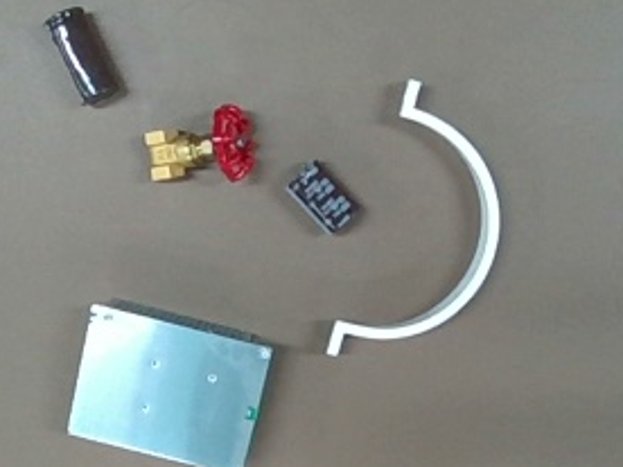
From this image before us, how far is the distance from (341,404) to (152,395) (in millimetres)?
141

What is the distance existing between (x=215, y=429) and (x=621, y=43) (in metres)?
0.386

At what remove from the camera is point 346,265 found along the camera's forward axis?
2.086 ft

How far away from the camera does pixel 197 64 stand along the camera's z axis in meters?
0.623

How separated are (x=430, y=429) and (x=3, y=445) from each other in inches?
12.80

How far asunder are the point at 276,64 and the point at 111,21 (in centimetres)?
12.0

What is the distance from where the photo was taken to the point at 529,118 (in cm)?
62.8

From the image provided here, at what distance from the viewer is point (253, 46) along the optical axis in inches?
24.51

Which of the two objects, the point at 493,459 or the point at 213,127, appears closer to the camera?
the point at 213,127

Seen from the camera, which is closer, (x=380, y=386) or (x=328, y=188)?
(x=328, y=188)

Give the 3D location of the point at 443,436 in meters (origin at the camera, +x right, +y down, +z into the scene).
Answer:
(0.098, 0.151, 0.648)

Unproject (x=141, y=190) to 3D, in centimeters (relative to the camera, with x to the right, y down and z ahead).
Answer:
(-12.4, -3.0, 63.1)

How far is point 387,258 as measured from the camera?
63.6 centimetres

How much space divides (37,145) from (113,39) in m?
0.094

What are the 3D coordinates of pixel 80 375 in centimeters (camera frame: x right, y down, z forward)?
(-16.4, 10.1, 60.5)

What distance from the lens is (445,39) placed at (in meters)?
0.622

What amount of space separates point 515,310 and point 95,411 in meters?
0.310

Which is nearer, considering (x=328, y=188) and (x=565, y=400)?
(x=328, y=188)

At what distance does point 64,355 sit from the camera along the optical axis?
2.105 ft

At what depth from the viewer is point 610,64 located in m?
0.625

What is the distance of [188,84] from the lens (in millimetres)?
625
